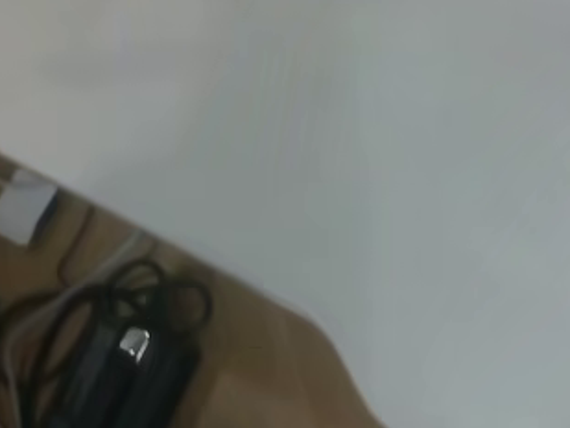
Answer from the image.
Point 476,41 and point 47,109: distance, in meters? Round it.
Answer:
0.18 m
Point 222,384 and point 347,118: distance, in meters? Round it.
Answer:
1.00 m
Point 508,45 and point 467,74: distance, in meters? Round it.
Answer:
0.02 m
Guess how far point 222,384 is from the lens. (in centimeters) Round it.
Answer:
141 cm
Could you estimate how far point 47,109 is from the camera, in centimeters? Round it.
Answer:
48 cm
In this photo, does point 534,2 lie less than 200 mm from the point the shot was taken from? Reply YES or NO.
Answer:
NO
